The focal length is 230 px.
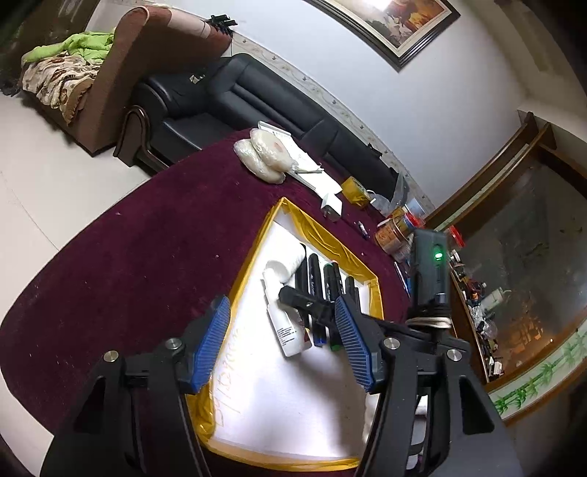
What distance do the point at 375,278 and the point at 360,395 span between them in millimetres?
210

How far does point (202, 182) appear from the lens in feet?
0.956

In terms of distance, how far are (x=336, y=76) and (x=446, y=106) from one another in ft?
3.225

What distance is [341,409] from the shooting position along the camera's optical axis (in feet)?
0.688

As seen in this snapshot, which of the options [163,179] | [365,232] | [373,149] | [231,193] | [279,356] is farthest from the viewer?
[373,149]

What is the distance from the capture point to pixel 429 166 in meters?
1.640

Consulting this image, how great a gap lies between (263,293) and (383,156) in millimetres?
1859

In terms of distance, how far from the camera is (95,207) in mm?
824

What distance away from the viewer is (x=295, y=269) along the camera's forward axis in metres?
0.280

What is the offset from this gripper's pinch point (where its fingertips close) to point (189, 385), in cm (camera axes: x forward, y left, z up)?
(-7.1, 3.1, -1.3)

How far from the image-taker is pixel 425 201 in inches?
72.64

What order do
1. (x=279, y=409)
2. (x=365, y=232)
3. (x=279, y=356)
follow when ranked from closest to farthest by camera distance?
1. (x=279, y=409)
2. (x=279, y=356)
3. (x=365, y=232)

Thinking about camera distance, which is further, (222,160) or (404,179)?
(404,179)

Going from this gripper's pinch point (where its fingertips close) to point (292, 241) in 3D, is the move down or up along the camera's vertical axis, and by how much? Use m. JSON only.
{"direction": "up", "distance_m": 0.034}

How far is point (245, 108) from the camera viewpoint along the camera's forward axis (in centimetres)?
128.0

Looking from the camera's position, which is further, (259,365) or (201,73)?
(201,73)

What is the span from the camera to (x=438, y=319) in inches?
4.85

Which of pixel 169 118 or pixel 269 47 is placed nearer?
pixel 169 118

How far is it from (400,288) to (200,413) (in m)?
0.593

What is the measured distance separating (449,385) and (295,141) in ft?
2.597

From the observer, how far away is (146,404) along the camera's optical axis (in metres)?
0.110

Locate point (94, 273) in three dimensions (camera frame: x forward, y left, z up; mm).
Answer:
(136, 153, -26)

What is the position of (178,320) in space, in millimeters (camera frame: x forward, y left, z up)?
(169, 88, -67)

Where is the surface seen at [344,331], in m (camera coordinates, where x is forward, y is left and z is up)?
(0.099, -0.030, -0.043)

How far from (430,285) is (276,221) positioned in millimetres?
250

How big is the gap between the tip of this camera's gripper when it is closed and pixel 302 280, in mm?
164

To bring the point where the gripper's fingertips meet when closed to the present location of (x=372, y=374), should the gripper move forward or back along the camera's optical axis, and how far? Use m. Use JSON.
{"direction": "back", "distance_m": 0.068}
